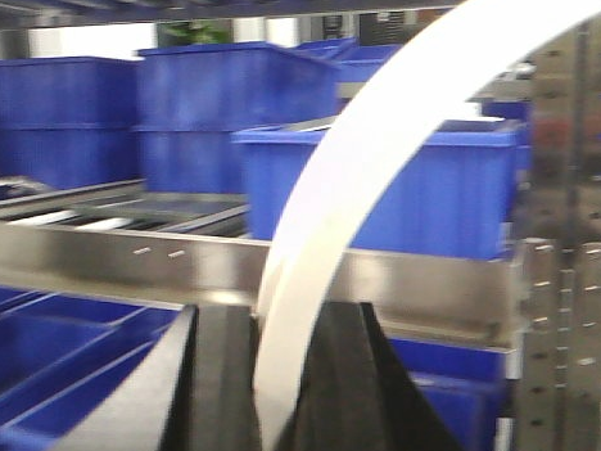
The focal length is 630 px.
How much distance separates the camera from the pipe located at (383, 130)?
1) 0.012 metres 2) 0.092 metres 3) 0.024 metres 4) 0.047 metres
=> 2)
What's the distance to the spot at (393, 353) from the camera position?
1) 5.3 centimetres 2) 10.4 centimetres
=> 2)
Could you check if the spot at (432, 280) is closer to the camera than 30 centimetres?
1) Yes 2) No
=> 2)
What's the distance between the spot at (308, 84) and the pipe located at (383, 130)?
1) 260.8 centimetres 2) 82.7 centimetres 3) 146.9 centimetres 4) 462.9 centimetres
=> 3)
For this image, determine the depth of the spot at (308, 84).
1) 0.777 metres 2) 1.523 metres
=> 2)
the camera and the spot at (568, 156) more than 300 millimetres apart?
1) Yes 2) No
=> 1)
